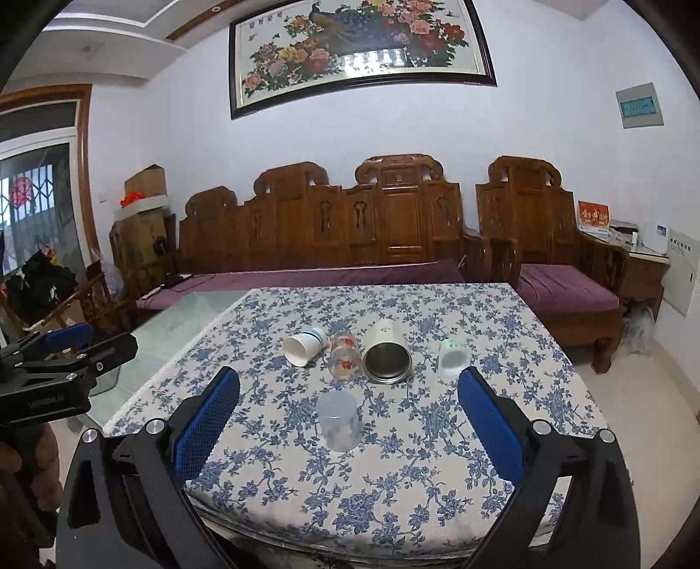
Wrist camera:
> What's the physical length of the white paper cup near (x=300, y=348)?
around 4.1 inches
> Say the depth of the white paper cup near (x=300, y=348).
around 22.0 inches
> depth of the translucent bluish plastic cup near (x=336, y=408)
around 13.6 inches
